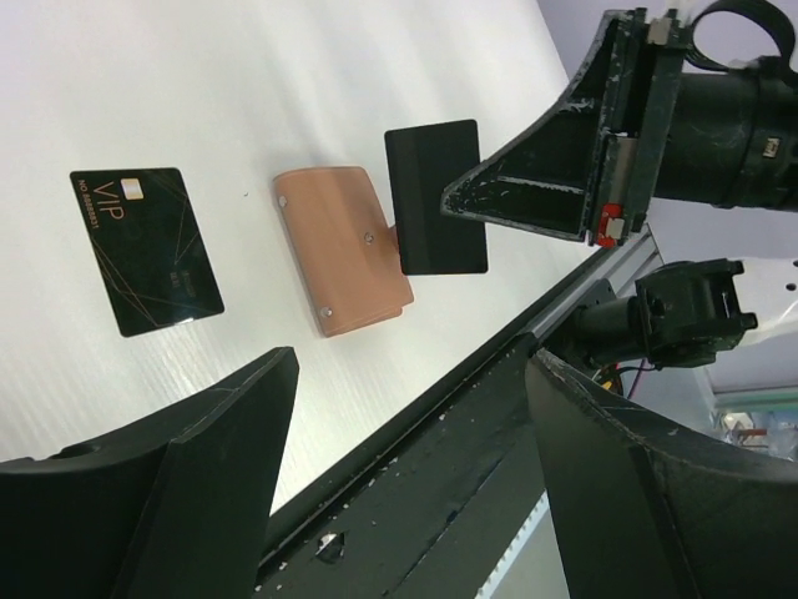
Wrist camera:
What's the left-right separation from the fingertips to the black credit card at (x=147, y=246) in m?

Left: 0.135m.

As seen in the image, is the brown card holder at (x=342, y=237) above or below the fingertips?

Above.

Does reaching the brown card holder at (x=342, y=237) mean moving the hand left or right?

Left.

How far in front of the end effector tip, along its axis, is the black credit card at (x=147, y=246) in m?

0.099m.

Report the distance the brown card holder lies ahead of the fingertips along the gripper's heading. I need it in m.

0.151m.

